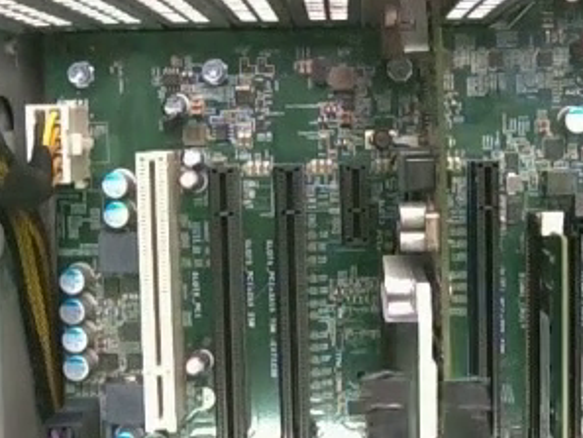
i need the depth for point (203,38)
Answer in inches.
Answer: About 9.6 inches.
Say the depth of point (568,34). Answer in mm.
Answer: About 236 millimetres.
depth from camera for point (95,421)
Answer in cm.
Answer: It's about 25.5 centimetres away.
